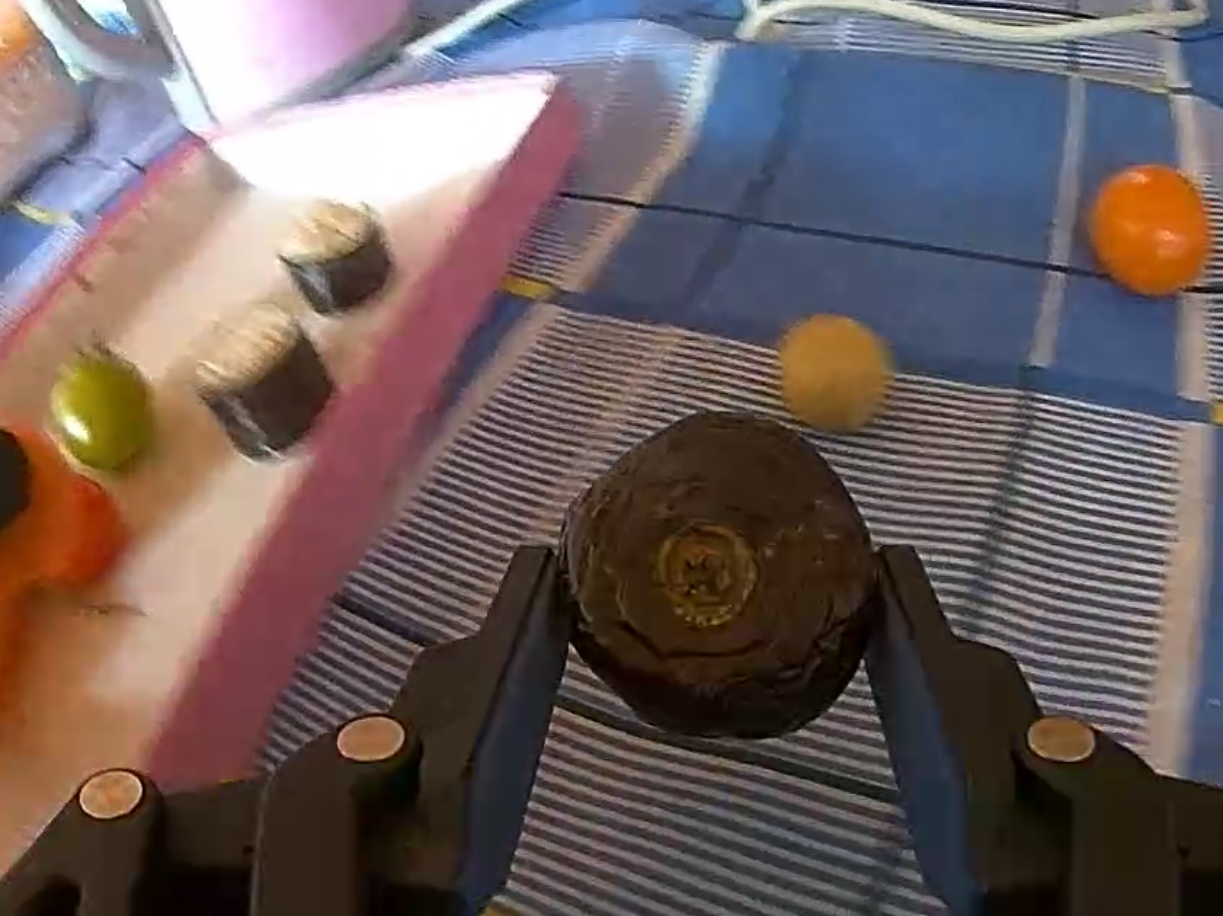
Which way sideways should the tan ball-shaped fruit at (833, 371) move so that it sits halfway across the photo horizontally? -> Left.
The dark brown round fruit at (716, 572) remains still. In the picture, must the tan ball-shaped fruit at (833, 371) travel down or up to get to it? -> Down.
Looking at this image, is the tan ball-shaped fruit at (833, 371) narrow enough for a gripper whose fingers open to 5.7 cm? Return a boolean. -> True
Which way does the tan ball-shaped fruit at (833, 371) need to move relative to the camera to reach the dark brown round fruit at (716, 572), farther or closer? -> Closer.
